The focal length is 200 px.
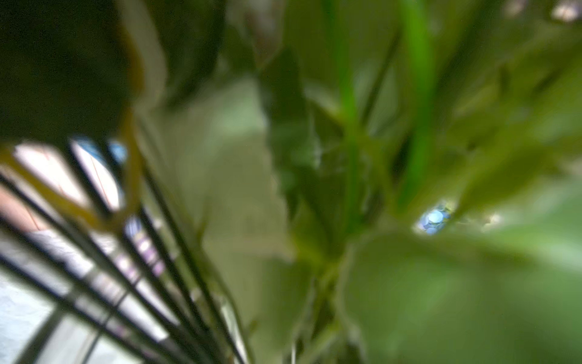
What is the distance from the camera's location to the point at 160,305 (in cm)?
6.5

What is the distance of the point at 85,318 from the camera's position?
0.069 m

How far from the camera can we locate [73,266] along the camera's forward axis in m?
0.070

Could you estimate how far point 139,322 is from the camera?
0.067 meters

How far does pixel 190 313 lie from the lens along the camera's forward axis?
6.7cm

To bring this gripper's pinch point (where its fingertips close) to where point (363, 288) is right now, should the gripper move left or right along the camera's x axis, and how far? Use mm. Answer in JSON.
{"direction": "right", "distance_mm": 24}

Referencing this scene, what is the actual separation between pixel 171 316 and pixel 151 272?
1.5 centimetres

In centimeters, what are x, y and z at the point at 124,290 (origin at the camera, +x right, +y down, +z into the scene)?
(-5.2, 3.1, 6.6)

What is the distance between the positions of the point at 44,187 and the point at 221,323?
65 millimetres

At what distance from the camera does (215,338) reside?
0.070 meters

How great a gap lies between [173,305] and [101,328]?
2.9 cm

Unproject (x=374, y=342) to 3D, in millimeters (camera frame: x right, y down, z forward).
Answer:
(32, 53, 74)

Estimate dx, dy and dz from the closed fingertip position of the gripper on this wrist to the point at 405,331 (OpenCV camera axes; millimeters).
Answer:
(33, -15, -39)

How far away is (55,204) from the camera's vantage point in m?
0.056

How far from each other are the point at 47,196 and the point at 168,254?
3.4 cm

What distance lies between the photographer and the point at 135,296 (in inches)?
2.69

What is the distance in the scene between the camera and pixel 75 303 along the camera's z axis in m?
0.067

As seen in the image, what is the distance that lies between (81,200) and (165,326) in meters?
0.044

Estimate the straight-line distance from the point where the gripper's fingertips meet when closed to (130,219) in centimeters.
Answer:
7.0

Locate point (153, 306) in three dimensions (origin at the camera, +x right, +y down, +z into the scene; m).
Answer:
(-0.041, 0.035, 0.064)
